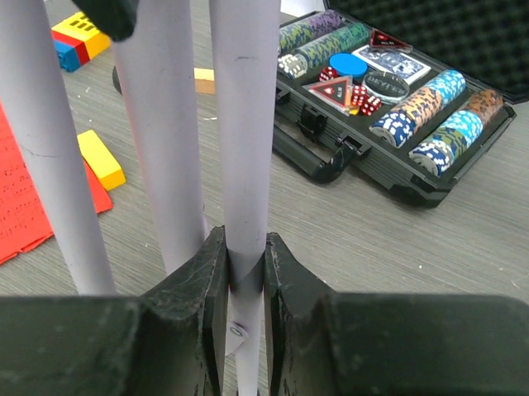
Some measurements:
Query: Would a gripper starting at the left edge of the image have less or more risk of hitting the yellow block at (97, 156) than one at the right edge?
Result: more
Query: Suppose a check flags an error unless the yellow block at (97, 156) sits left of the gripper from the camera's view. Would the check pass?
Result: yes
